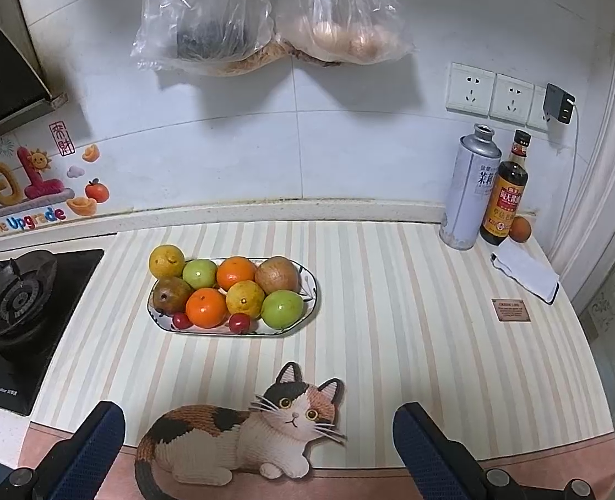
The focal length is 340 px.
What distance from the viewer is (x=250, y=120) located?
571mm

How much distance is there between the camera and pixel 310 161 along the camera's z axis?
0.632m

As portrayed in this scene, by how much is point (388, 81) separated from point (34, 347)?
795 millimetres

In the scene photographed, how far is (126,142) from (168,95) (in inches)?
5.38

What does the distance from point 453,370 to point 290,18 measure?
0.552m

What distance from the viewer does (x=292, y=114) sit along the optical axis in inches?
22.23

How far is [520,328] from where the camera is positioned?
50.2 cm

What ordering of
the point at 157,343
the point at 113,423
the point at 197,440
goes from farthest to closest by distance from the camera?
the point at 157,343
the point at 197,440
the point at 113,423

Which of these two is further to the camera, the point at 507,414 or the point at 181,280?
the point at 181,280

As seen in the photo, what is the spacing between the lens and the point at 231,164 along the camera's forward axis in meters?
0.633

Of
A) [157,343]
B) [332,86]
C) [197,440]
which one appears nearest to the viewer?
[197,440]

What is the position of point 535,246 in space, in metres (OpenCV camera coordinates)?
(0.531, -0.034, 0.661)

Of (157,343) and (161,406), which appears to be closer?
(161,406)

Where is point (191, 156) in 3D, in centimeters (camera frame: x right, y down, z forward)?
(-21.6, -18.6, 61.4)

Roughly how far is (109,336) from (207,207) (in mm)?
328

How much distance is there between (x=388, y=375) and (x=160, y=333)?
363 mm

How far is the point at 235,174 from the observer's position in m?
0.649

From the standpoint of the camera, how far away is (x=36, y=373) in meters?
0.427

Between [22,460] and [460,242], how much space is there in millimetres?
875

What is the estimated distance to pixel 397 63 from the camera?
19.47 inches

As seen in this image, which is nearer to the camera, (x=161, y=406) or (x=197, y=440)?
(x=197, y=440)

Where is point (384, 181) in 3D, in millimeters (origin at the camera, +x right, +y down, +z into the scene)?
(153, -139, 660)

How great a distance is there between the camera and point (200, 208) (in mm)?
688
